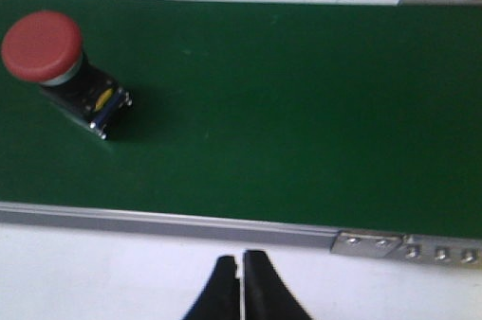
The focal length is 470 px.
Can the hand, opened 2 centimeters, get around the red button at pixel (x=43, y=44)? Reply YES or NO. NO
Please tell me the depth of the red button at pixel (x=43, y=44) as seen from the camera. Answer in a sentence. The z-distance from the camera to the red button at pixel (x=43, y=44) is 8.4 inches.
